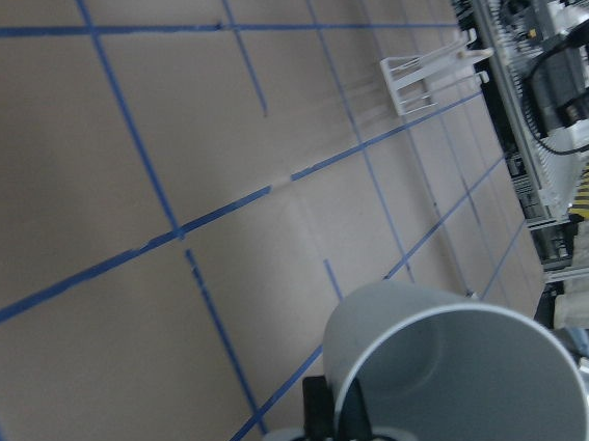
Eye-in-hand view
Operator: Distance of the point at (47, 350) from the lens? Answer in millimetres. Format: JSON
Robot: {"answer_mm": 419}
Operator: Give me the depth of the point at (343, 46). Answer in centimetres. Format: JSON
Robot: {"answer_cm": 94.7}
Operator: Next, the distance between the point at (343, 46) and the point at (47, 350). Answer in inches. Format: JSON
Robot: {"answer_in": 30.1}
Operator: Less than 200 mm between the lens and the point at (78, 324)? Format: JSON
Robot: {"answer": false}
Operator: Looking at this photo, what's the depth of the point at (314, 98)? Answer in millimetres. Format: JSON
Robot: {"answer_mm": 823}
